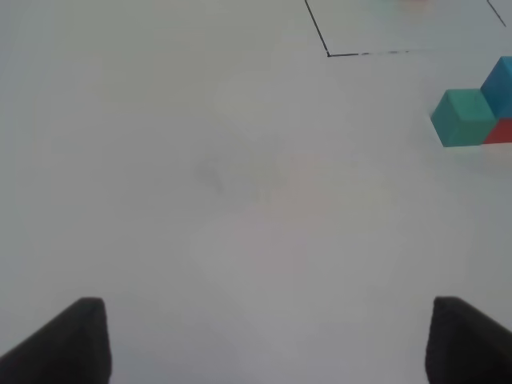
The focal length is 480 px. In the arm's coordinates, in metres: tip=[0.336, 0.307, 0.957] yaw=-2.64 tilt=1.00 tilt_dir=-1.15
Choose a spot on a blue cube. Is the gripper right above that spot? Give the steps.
Blue cube: at (497, 88)
Where the gripper would land: below the picture
Error right in the picture ≈ 0.242 m
Error up in the picture ≈ 0.289 m
Picture right, in the arm's axes = (cos(yaw), sin(yaw)) = (cos(-2.64), sin(-2.64)) = (-0.877, -0.481)
Picture up, in the arm's axes = (-sin(yaw), cos(yaw)) = (0.481, -0.877)
Move = error right × picture right + error up × picture up = 0.242 × (-0.877, -0.481) + 0.289 × (0.481, -0.877) = (-0.073, -0.370) m
Target = tip + move = (0.336, 0.307) + (-0.073, -0.370) = (0.263, -0.063) m
Distance to move = √((-0.073)² + (-0.370)²) = 0.377 m
Lined up (within 0.02 m)? 0.377 ≥ 0.02, so no
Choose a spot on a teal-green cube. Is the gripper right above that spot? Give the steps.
Teal-green cube: at (462, 118)
Where the gripper would land: below the picture
Error right in the picture ≈ 0.212 m
Error up in the picture ≈ 0.266 m
Picture right, in the arm's axes = (cos(yaw), sin(yaw)) = (cos(-2.64), sin(-2.64)) = (-0.877, -0.481)
Picture up, in the arm's axes = (-sin(yaw), cos(yaw)) = (0.481, -0.877)
Move = error right × picture right + error up × picture up = 0.212 × (-0.877, -0.481) + 0.266 × (0.481, -0.877) = (-0.058, -0.335) m
Target = tip + move = (0.336, 0.307) + (-0.058, -0.335) = (0.278, -0.028) m
Distance to move = √((-0.058)² + (-0.335)²) = 0.340 m
Lined up (within 0.02 m)? 0.340 ≥ 0.02, so no
